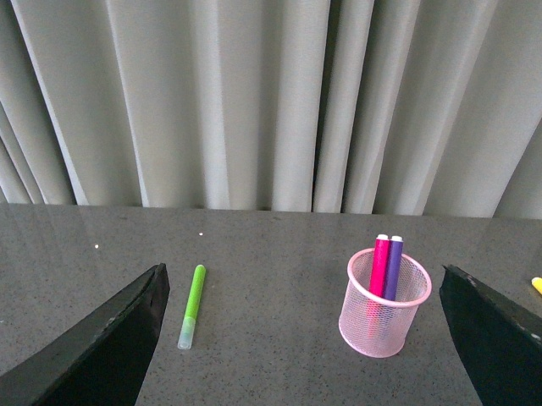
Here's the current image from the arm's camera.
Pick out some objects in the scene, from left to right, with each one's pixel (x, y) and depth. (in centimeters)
green marker: [185, 342], 39.5 cm
pink mesh cup: [374, 326], 37.0 cm
pink marker: [382, 245], 36.6 cm
purple marker: [392, 275], 36.1 cm
gray curtain: [396, 106], 59.9 cm
yellow object: [536, 282], 51.4 cm

